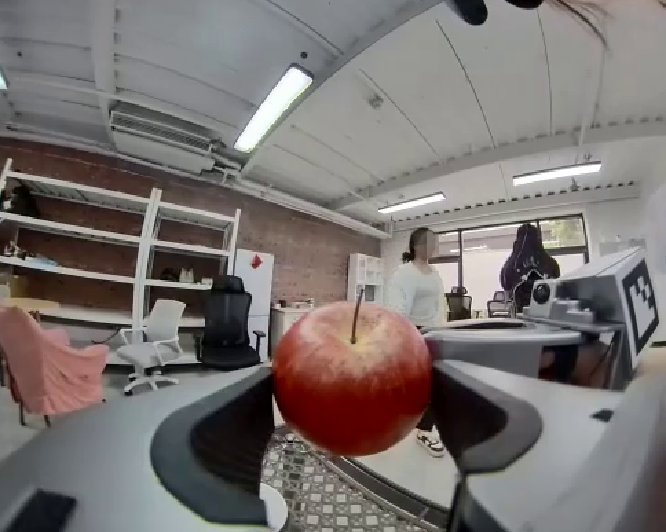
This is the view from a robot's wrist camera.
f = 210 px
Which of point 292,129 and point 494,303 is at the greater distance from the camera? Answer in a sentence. Point 494,303 is the farther one.
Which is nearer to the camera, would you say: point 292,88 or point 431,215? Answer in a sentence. I'd say point 292,88.
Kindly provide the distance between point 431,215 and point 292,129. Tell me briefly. About 3.28 m.
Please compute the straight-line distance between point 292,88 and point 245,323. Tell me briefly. About 2.05 m apart.
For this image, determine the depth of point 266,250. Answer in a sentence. It's about 3.09 m away.
